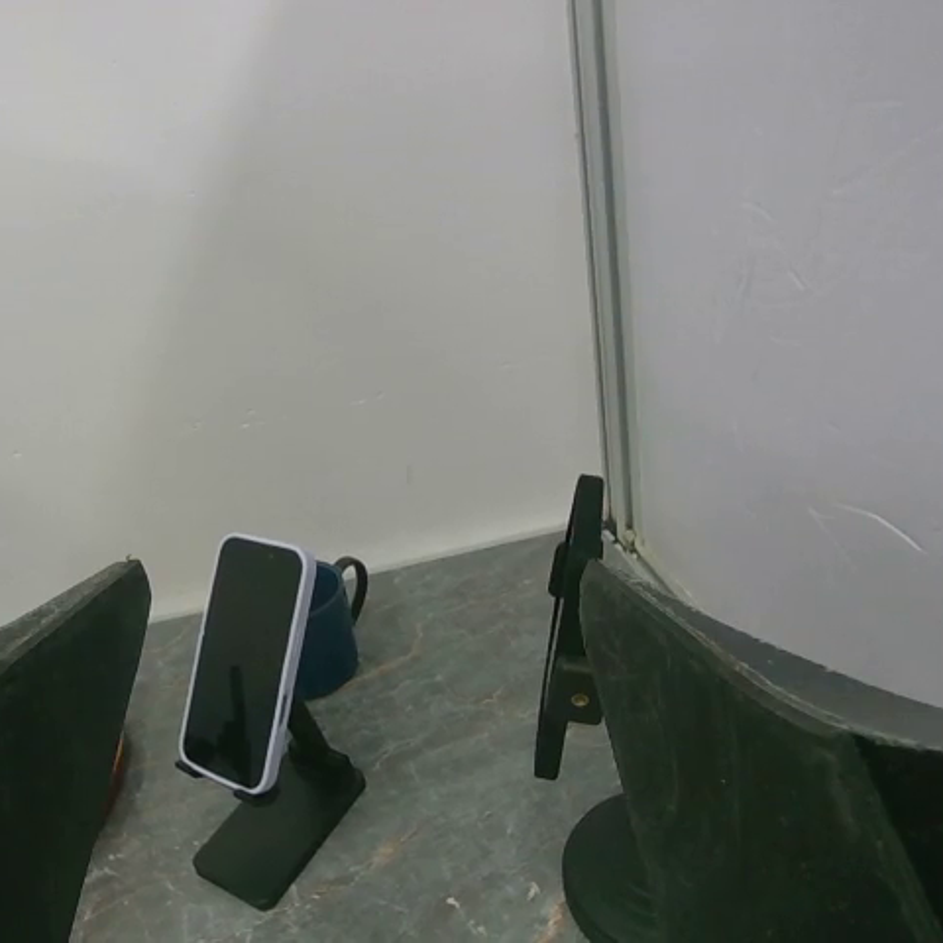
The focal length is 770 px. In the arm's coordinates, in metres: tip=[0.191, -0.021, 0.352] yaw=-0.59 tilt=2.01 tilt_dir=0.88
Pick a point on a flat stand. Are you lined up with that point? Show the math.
Flat stand: at (279, 828)
Spot straight below the gripper: below the image
Gap right in the image: about -0.126 m
Gap up in the image: about 0.246 m
Image right, in the arm's axes = (cos(yaw), sin(yaw)) = (cos(-0.59), sin(-0.59)) = (0.831, -0.556)
Image up, in the arm's axes = (-sin(yaw), cos(yaw)) = (0.556, 0.831)
Move = gap right * image right + gap up * image up = -0.126 * (0.831, -0.556) + 0.246 * (0.556, 0.831) = (0.032, 0.274) m
Goal = tip + move = (0.191, -0.021) + (0.032, 0.274) = (0.223, 0.253) m
Distance to move = sqrt(0.032^2 + 0.274^2) = 0.276 m
Lined up (within 0.02 m)? 0.276 >= 0.02, so no
